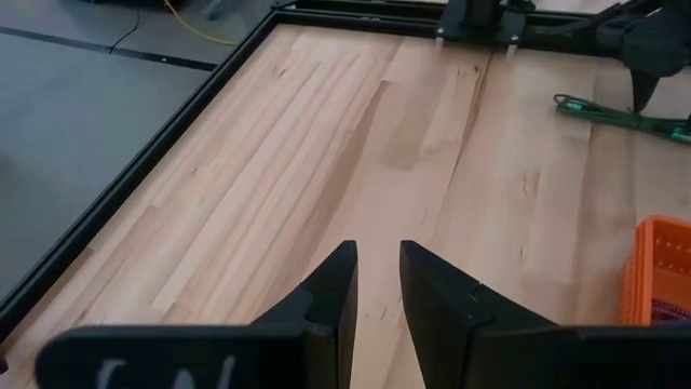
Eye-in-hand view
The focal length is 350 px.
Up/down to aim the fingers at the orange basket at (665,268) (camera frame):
down
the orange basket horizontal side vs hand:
right
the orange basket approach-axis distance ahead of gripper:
17.3 centimetres
